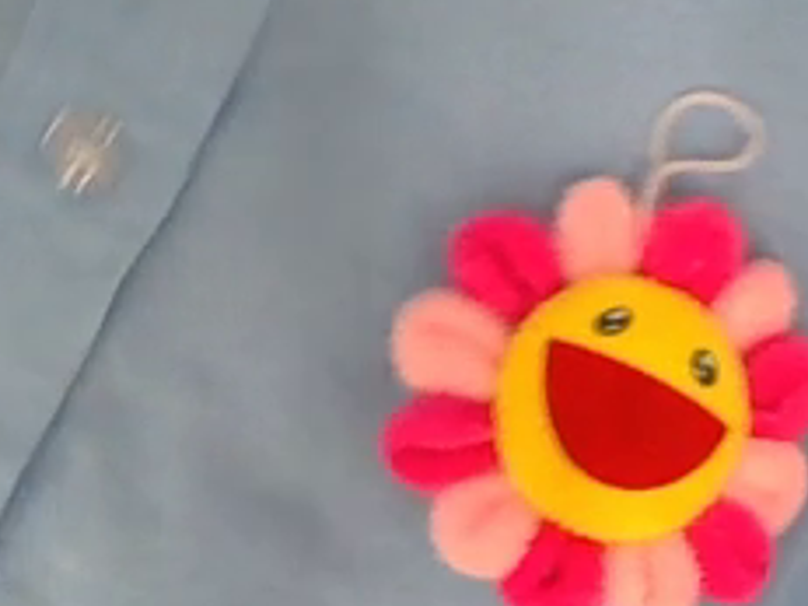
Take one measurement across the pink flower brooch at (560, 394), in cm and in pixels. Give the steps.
Actual size ≈ 6.7 cm
Edges: (381, 445), (792, 329)
Size in the image = √((792 - 381)² + (445 - 329)²) = 427 px
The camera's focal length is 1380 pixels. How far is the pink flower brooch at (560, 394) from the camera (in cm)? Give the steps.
Depth = focal length · actual size / size in the image = 1380 · 6.7 / 427 = 21.7 cm
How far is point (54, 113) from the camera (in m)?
0.196
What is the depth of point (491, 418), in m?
0.206
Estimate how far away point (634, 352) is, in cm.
20.6
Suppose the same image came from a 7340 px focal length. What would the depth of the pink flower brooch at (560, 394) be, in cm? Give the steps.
Depth = focal length · actual size / size in the image = 7340 · 6.7 / 427 = 115.2 cm
